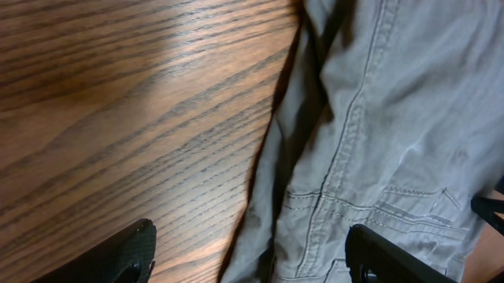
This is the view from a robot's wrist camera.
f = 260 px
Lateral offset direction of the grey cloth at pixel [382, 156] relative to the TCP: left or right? The side of the gripper that the grey cloth at pixel [382, 156] is on is the right.
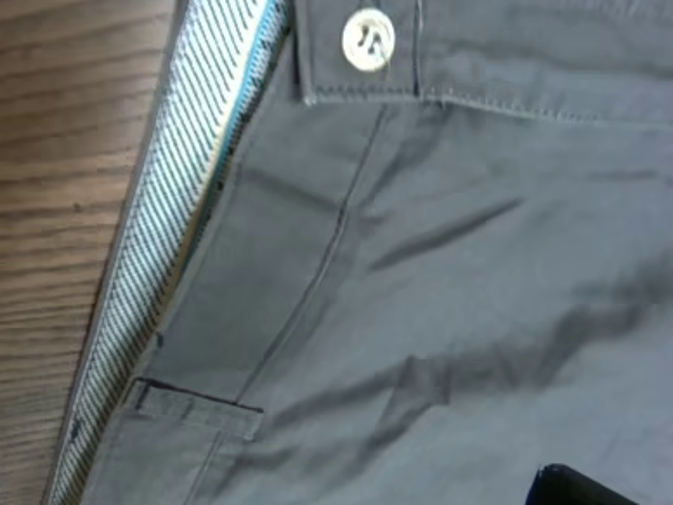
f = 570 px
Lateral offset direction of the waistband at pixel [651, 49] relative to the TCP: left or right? The side of the gripper that the waistband at pixel [651, 49] is on is the right.
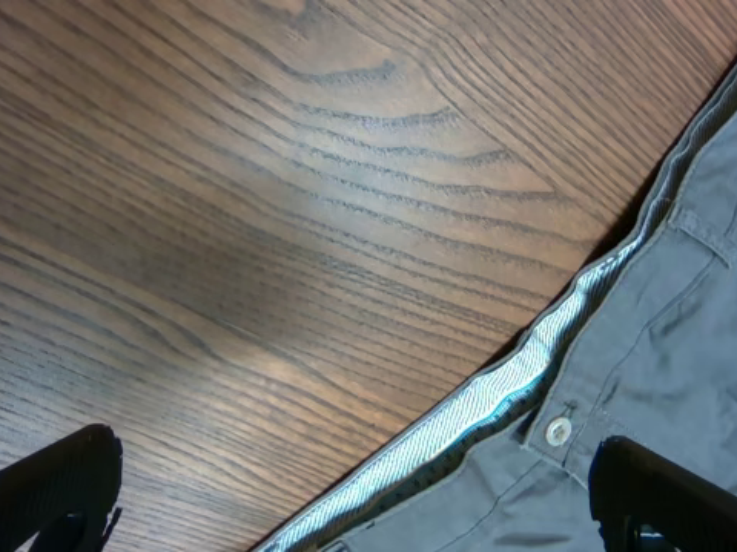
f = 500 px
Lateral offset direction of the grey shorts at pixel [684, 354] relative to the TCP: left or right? The side of the gripper that the grey shorts at pixel [684, 354] is on is the right.
